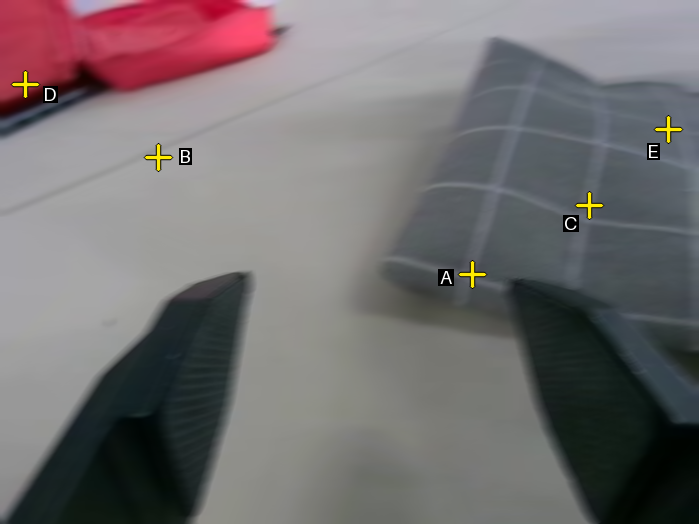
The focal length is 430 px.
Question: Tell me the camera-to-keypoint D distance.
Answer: ~0.390 meters

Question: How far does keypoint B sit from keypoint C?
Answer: ~0.262 meters

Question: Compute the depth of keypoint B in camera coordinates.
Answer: ~0.294 meters

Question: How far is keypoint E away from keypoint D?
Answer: ~0.490 meters

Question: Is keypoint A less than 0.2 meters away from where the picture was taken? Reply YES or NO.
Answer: YES

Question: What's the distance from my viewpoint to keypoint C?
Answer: ~0.157 meters

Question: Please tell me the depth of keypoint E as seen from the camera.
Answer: ~0.190 meters

